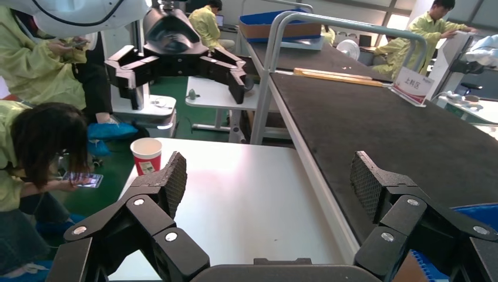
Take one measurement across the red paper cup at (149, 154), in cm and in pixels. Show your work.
Real span ≈ 8.0 cm
Opposite edges: (134, 159), (161, 151)
Span in the image = √((161 − 134)² + (159 − 151)²) = 28 px
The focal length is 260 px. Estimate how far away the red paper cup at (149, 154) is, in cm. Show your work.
Distance from the camera = focal length × real span / span in the image = 260 × 8.0 / 28 = 74.3 cm
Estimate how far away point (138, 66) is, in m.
0.276
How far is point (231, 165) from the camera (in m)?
0.942
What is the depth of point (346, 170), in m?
0.573
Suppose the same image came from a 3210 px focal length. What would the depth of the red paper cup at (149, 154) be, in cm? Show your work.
Distance from the camera = focal length × real span / span in the image = 3210 × 8.0 / 28 = 917.1 cm
